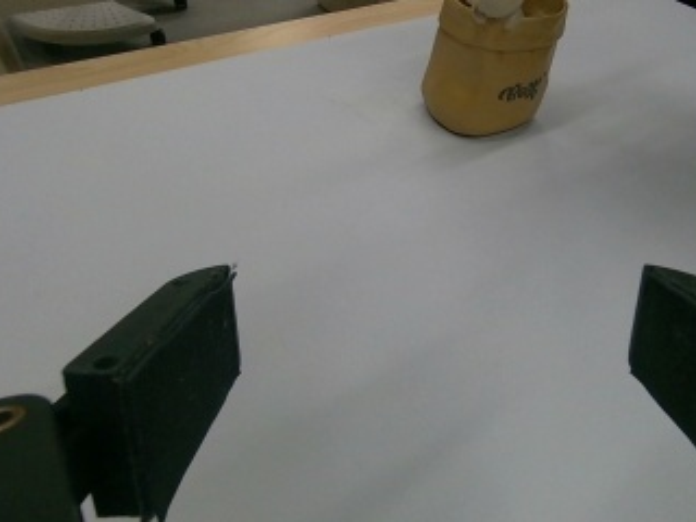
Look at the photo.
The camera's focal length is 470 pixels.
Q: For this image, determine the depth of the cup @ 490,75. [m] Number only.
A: 0.281
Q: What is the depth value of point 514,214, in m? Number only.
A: 0.265
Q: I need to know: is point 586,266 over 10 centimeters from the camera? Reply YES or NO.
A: YES
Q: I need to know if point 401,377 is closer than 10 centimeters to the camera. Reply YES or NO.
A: NO
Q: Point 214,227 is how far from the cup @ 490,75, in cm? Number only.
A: 18.6
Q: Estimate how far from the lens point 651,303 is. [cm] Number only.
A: 8.6
